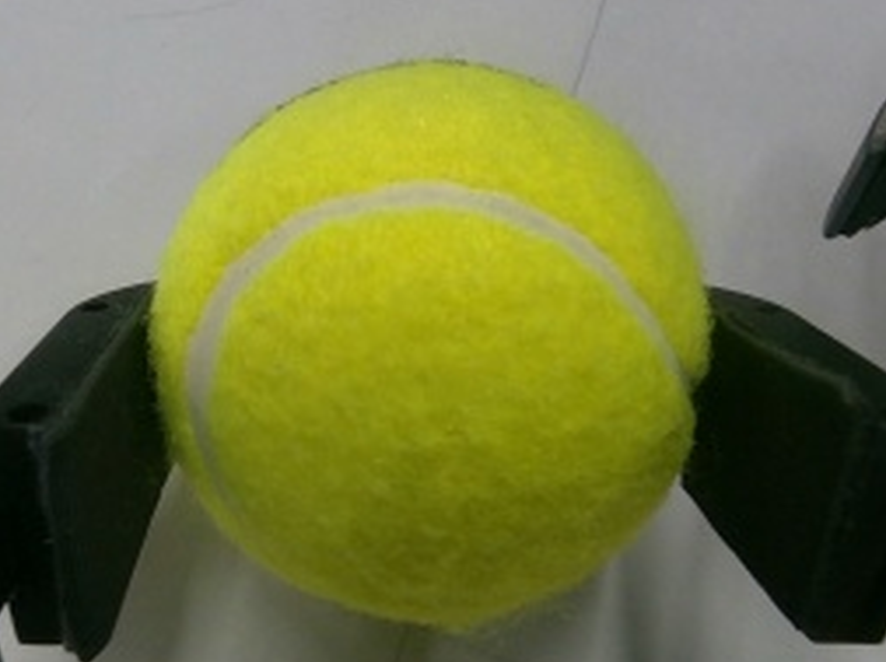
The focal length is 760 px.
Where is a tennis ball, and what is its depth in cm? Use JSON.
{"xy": [428, 331], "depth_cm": 6.4}
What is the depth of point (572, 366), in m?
0.066
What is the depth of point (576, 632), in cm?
12.1
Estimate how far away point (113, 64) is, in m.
0.154
